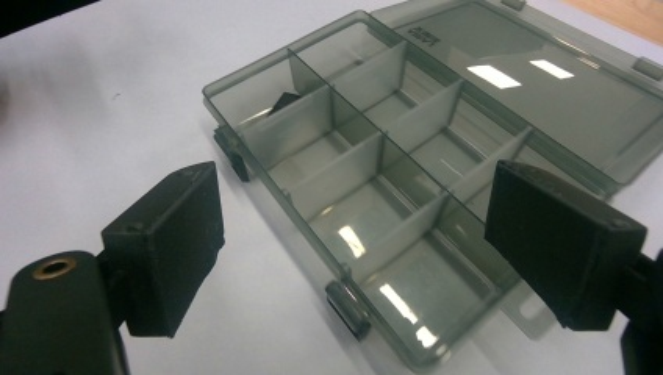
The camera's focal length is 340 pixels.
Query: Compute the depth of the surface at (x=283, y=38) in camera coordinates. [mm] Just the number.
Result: 301
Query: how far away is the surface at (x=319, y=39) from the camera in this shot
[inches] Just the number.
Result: 9
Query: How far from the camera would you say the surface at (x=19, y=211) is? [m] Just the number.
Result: 0.22
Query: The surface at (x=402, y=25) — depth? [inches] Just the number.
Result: 12
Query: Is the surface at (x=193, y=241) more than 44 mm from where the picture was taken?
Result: Yep
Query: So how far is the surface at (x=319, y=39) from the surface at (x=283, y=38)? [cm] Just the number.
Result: 8
